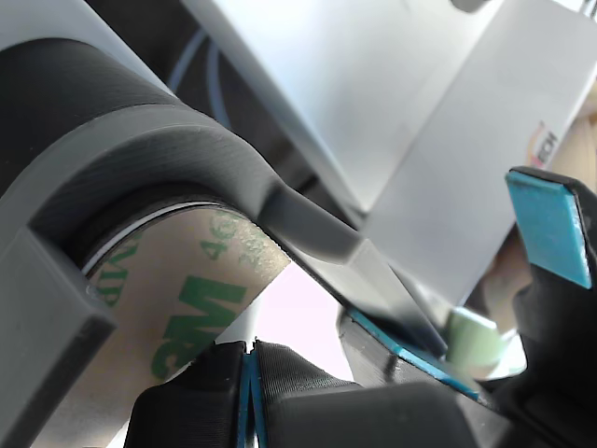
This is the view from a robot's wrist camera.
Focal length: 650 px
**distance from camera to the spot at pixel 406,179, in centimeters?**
35 cm.

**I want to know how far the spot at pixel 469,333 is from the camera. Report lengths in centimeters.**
48 cm.

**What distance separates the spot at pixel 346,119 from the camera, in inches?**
12 in.

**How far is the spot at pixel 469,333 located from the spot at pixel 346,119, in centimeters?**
25 cm.

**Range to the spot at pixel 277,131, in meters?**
0.31 m.

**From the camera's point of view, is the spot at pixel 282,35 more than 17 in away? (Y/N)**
N.

